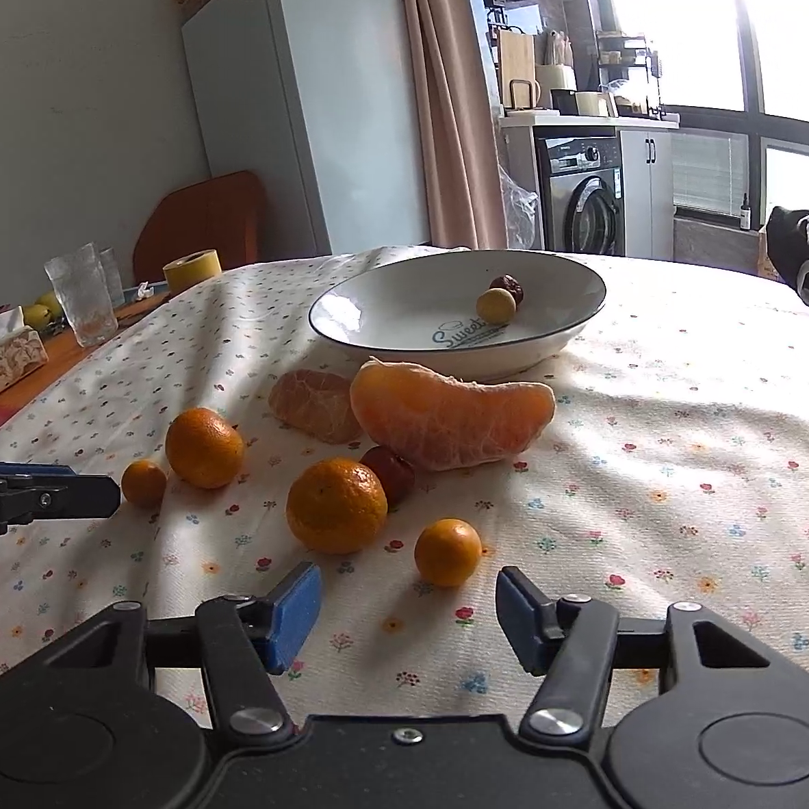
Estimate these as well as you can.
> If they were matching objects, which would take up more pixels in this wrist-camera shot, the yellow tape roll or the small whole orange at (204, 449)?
the small whole orange
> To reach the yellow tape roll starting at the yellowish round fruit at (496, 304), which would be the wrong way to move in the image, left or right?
right
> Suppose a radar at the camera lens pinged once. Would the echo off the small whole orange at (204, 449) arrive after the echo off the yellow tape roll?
no
